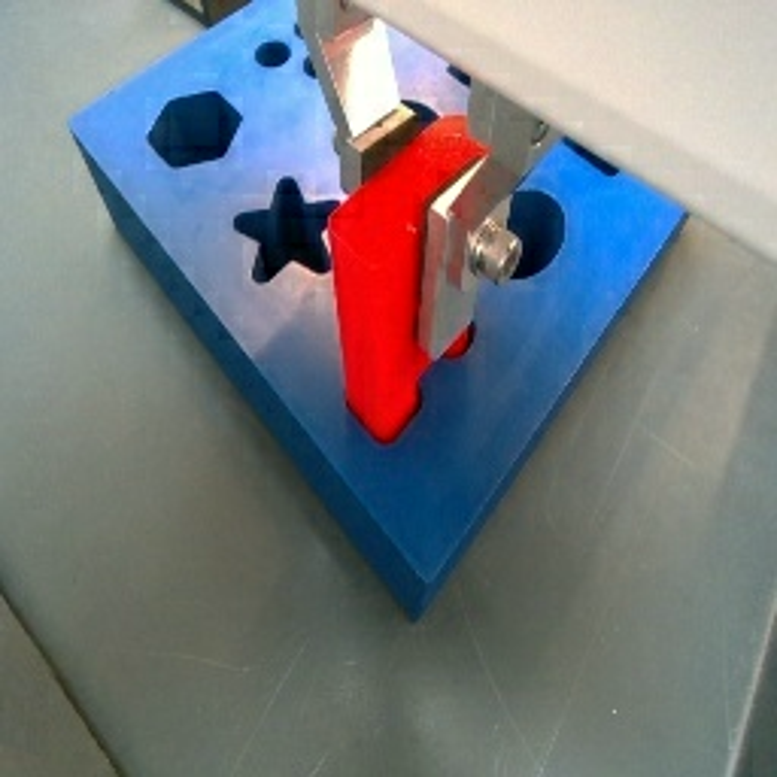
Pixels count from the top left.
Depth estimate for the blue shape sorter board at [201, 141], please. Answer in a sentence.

The image puts the blue shape sorter board at [201, 141] at a depth of 0.248 m.

